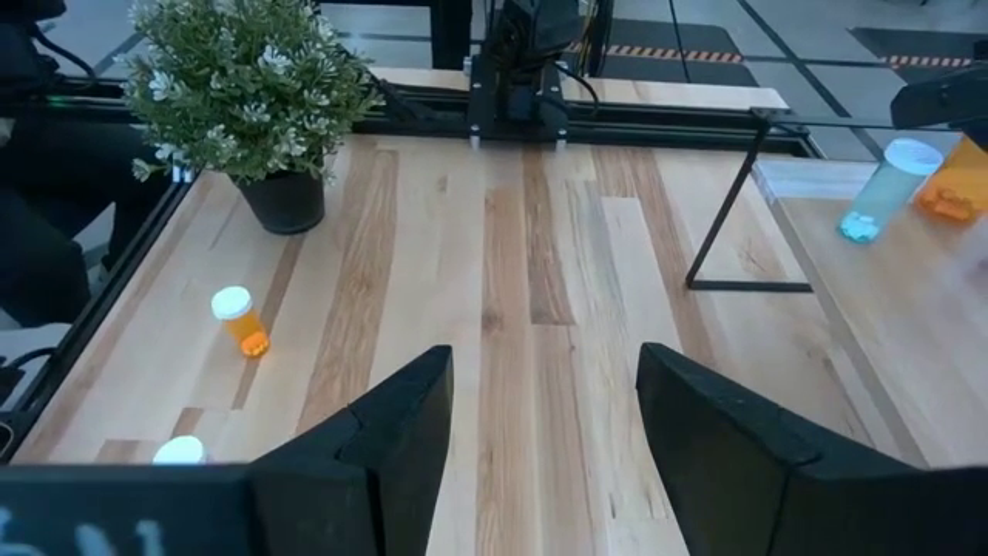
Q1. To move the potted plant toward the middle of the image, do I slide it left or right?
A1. Right

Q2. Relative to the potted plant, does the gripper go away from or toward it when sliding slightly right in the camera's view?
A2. Away from

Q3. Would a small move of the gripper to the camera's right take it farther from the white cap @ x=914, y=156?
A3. No

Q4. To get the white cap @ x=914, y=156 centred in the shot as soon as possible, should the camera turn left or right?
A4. Right

